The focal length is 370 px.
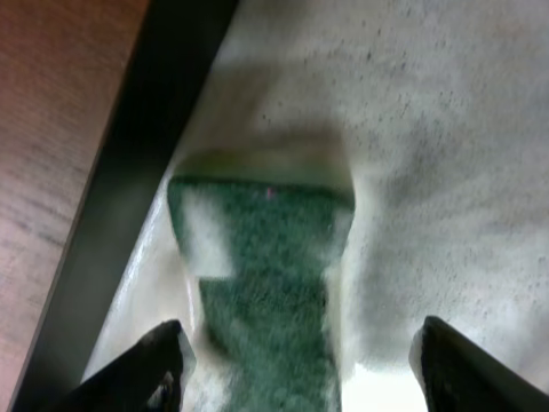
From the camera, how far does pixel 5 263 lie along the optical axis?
0.16m

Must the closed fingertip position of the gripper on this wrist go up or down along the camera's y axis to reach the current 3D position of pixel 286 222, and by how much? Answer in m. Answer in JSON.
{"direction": "up", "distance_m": 0.029}

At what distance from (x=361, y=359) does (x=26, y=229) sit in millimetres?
142

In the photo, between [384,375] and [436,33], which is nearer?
[436,33]

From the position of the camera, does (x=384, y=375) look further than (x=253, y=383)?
Yes

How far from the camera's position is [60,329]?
124mm

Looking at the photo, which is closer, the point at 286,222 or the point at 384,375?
the point at 286,222

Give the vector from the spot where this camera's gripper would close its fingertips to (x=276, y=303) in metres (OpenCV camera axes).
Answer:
(-0.006, -0.005, 0.017)

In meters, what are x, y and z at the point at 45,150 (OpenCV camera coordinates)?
(-0.083, -0.020, 0.142)

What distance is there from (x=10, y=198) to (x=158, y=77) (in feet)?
0.29

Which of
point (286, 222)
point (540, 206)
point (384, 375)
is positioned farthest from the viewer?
point (384, 375)

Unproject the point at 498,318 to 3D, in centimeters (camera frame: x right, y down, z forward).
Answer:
(8.6, 4.3, 13.5)

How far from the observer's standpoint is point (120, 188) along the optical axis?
115 mm

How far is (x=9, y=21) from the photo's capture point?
13.0 centimetres

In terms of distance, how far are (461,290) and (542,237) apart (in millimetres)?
34

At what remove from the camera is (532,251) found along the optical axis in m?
0.13

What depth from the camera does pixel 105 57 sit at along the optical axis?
0.426ft

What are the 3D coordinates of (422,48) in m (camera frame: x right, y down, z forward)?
(0.046, -0.049, 0.112)

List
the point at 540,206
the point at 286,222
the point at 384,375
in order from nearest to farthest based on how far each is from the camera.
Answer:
the point at 286,222 < the point at 540,206 < the point at 384,375

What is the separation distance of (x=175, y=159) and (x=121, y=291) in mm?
58

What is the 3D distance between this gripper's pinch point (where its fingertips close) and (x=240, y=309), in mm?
25

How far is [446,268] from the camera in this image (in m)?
0.13

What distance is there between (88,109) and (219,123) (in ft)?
0.16

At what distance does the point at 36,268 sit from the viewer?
15.7cm

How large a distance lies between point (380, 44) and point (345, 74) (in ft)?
0.04

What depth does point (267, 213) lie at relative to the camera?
10.1 centimetres

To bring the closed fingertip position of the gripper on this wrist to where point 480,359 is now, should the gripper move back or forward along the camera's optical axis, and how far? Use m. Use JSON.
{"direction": "back", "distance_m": 0.029}
